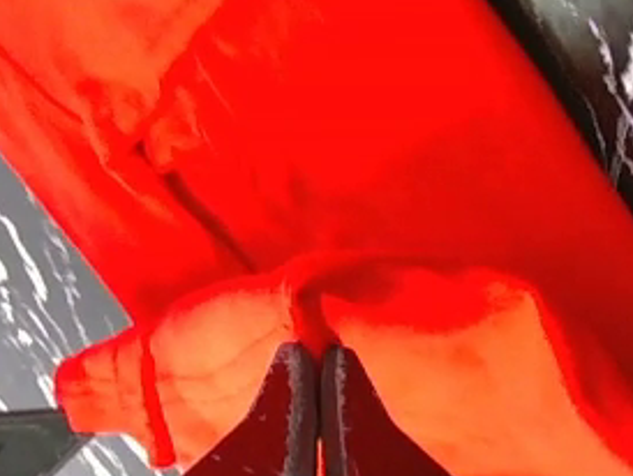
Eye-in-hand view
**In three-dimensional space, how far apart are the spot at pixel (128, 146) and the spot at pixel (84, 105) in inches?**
0.9 in

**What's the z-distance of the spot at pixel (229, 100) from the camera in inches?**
10.2 in

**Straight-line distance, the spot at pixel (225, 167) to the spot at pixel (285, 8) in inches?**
2.8 in

